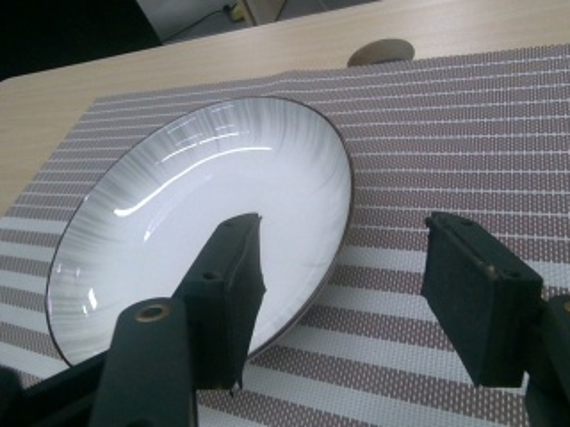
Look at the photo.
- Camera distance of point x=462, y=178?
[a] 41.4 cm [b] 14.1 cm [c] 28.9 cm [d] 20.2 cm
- d
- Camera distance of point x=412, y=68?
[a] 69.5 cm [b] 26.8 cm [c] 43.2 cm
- b
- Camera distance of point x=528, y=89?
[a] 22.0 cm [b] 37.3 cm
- a
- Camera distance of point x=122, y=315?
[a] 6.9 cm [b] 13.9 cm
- a
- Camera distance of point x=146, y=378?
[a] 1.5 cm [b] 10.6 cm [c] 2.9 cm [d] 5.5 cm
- d
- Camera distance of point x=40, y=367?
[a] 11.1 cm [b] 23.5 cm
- b
